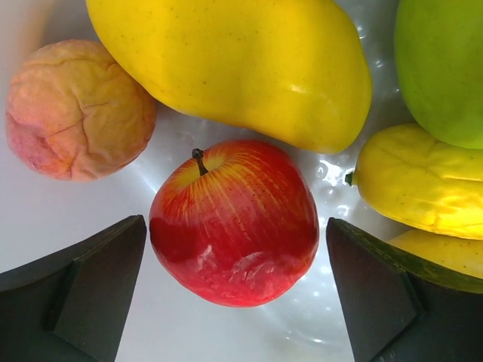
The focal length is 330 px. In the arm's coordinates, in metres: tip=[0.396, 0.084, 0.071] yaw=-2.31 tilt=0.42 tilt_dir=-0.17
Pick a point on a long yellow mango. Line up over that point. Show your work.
Long yellow mango: at (470, 194)
Spot straight below the gripper: (233, 222)
Offset right in the image ≈ 0.091 m
Offset up in the image ≈ 0.026 m
Image right, in the arm's axes = (cos(yaw), sin(yaw)) = (cos(-2.31), sin(-2.31)) = (-0.674, -0.739)
Image up, in the arm's axes = (-sin(yaw), cos(yaw)) = (0.739, -0.674)
Move = offset right × image right + offset up × image up = 0.091 × (-0.674, -0.739) + 0.026 × (0.739, -0.674) = (-0.042, -0.085) m
Target = tip + move = (0.396, 0.084) + (-0.042, -0.085) = (0.354, -0.001) m
Length of the move = √((-0.042)² + (-0.085)²) = 0.095 m
Lined up already (within 0.02 m)? 0.095 ≥ 0.02, so no
